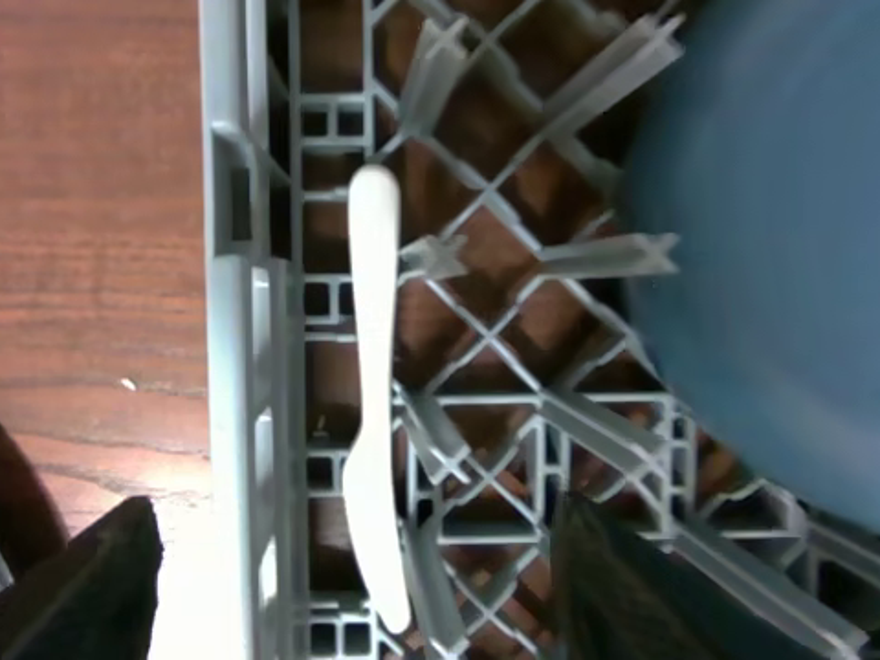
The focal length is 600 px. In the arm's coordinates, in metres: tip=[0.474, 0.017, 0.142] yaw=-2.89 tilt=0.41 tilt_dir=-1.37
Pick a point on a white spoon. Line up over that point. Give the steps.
White spoon: at (378, 422)
Where the gripper would land: (350, 406)
Gap right in the picture ≈ 0.011 m
Gap up in the picture ≈ -0.003 m
Picture right, in the arm's axes = (cos(yaw), sin(yaw)) = (cos(-2.89), sin(-2.89)) = (-0.969, -0.249)
Picture up, in the arm's axes = (-sin(yaw), cos(yaw)) = (0.249, -0.969)
Move = gap right × picture right + gap up × picture up = 0.011 × (-0.969, -0.249) + (-0.003) × (0.249, -0.969) = (-0.011, 0.000) m
Target = tip + move = (0.474, 0.017) + (-0.011, 0.000) = (0.463, 0.017) m
Length of the move = √((-0.011)² + 0.000²) = 0.011 m
Already lined up (within 0.02 m)? 0.011 < 0.02, so yes
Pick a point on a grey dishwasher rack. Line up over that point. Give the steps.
Grey dishwasher rack: at (235, 275)
Where the gripper would land: (350, 406)
Gap right in the picture ≈ -0.028 m
Gap up in the picture ≈ 0.045 m
Picture right, in the arm's axes = (cos(yaw), sin(yaw)) = (cos(-2.89), sin(-2.89)) = (-0.969, -0.249)
Picture up, in the arm's axes = (-sin(yaw), cos(yaw)) = (0.249, -0.969)
Move = gap right × picture right + gap up × picture up = -0.028 × (-0.969, -0.249) + 0.045 × (0.249, -0.969) = (0.038, -0.037) m
Target = tip + move = (0.474, 0.017) + (0.038, -0.037) = (0.512, -0.020) m
Length of the move = √(0.038² + (-0.037)²) = 0.053 m
Already lined up (within 0.02 m)? 0.053 ≥ 0.02, so no
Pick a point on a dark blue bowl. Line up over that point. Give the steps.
Dark blue bowl: at (802, 241)
Where the gripper would land: (350, 406)
Gap right in the picture ≈ 0.109 m
Gap up in the picture ≈ 0.055 m
Picture right, in the arm's axes = (cos(yaw), sin(yaw)) = (cos(-2.89), sin(-2.89)) = (-0.969, -0.249)
Picture up, in the arm's axes = (-sin(yaw), cos(yaw)) = (0.249, -0.969)
Move = gap right × picture right + gap up × picture up = 0.109 × (-0.969, -0.249) + 0.055 × (0.249, -0.969) = (-0.092, -0.080) m
Target = tip + move = (0.474, 0.017) + (-0.092, -0.080) = (0.382, -0.063) m
Length of the move = √((-0.092)² + (-0.080)²) = 0.122 m
Already lined up (within 0.02 m)? 0.122 ≥ 0.02, so no
